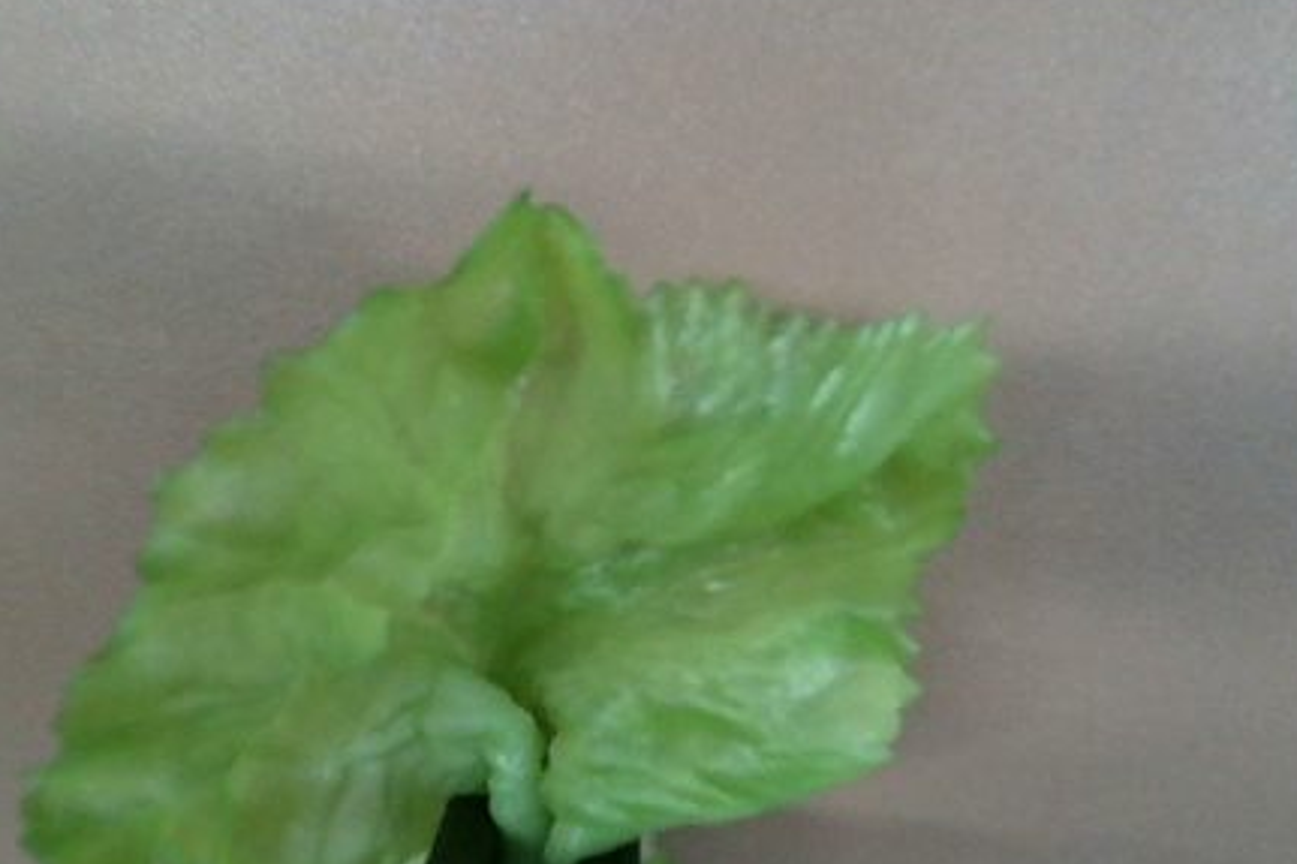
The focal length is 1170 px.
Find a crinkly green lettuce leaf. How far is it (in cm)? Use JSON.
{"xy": [561, 540], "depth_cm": 14.2}
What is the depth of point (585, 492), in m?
0.142
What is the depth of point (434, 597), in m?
0.144
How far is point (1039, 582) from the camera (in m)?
0.151
